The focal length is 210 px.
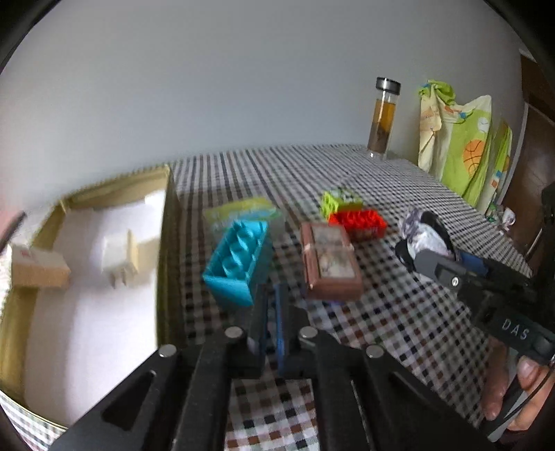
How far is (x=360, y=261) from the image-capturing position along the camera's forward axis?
0.202 m

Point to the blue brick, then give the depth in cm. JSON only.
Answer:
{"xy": [239, 263], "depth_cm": 14.6}

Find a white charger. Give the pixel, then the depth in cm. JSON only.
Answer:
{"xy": [117, 253], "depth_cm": 15.9}

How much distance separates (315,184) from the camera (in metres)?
0.321

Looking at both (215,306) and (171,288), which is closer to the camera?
(171,288)

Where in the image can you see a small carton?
(38, 267)

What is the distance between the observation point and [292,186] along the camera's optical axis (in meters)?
0.313

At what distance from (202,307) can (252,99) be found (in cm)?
40.6

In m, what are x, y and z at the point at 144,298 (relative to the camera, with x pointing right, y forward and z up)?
(-0.106, 0.149, -0.051)

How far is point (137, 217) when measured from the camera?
23.1 cm

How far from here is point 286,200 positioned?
28.0 centimetres

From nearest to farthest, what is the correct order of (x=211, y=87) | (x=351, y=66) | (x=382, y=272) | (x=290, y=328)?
(x=290, y=328) < (x=382, y=272) < (x=211, y=87) < (x=351, y=66)

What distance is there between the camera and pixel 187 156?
40.6 centimetres

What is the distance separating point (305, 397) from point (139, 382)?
0.105 meters

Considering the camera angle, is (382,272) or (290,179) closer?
(382,272)

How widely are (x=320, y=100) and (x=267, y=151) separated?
0.186 metres

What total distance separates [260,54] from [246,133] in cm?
18.1

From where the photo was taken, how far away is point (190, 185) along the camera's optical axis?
12.10 inches

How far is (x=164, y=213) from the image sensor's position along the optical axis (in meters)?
0.171

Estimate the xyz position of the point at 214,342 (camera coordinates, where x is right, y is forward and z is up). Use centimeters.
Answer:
(-2.2, 7.2, -4.0)

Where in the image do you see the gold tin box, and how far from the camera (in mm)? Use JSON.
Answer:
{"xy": [166, 243], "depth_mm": 156}
